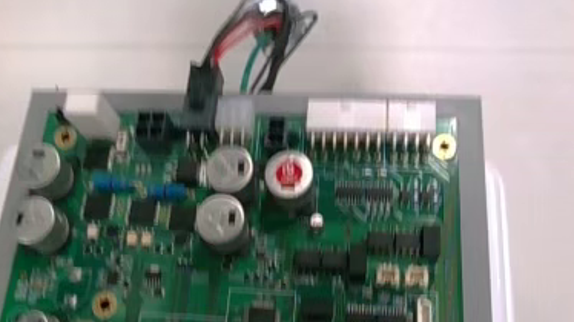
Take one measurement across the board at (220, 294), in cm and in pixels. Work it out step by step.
Real size ≈ 17.3 cm
Edge pixels: (10, 277), (462, 315)
Size in the image = √((462 − 10)² + (315 − 277)²) = 454 px
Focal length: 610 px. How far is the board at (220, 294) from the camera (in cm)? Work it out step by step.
Depth = focal length × real size / size in the image = 610 × 17.3 / 454 = 23.2 cm
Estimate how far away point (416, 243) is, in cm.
22.2
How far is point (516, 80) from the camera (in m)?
0.402
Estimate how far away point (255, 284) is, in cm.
22.6
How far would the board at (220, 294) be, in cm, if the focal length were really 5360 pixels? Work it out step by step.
Depth = focal length × real size / size in the image = 5360 × 17.3 / 454 = 204.2 cm
